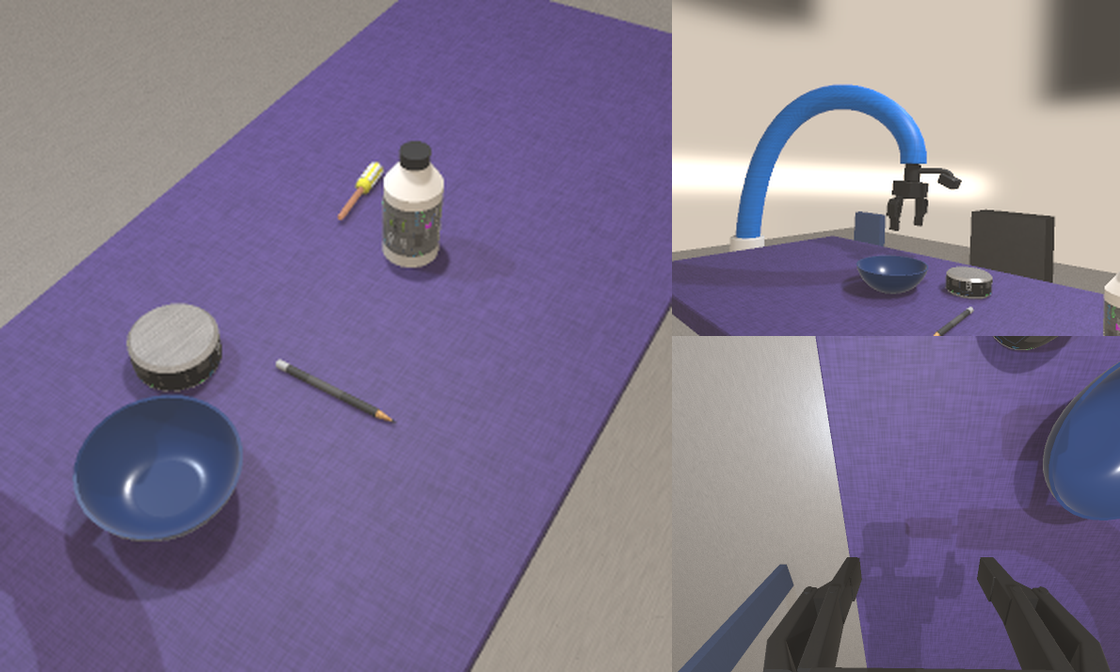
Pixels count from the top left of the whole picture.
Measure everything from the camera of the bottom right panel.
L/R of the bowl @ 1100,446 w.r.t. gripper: right
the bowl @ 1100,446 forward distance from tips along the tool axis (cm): 7
